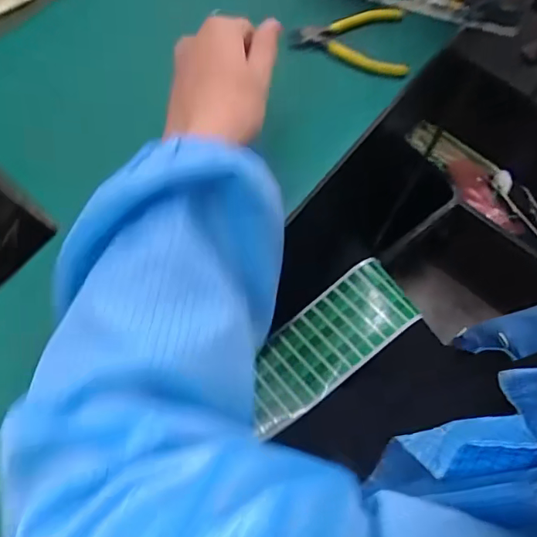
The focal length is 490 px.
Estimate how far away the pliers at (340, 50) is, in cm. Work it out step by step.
Opposite edges: (290, 37), (409, 71)
Actual size parallel to the image plane ≈ 12.6 cm
Size in the image = √((409 − 290)² + (71 − 37)²) = 124 px
Distance = focal length × actual size ÷ size in the image = 490 × 12.6 ÷ 124 = 49.8 cm
